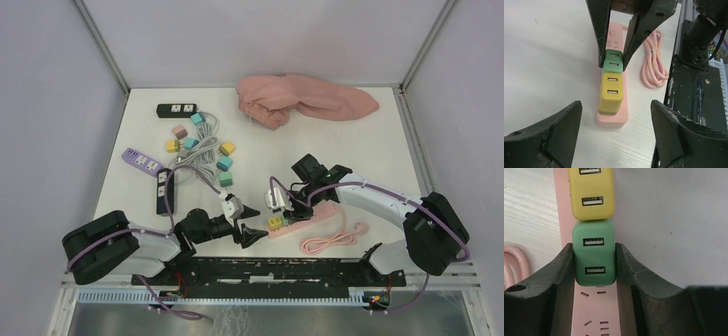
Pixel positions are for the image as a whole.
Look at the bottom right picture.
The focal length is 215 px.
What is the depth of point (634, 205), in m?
0.196
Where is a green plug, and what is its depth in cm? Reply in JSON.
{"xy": [594, 256], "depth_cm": 12.7}
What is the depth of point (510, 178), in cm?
19.3
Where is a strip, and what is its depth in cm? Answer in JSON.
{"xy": [594, 323], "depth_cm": 18.7}
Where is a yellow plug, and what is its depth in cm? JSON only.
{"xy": [591, 185], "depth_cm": 12.1}
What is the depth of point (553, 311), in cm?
6.6
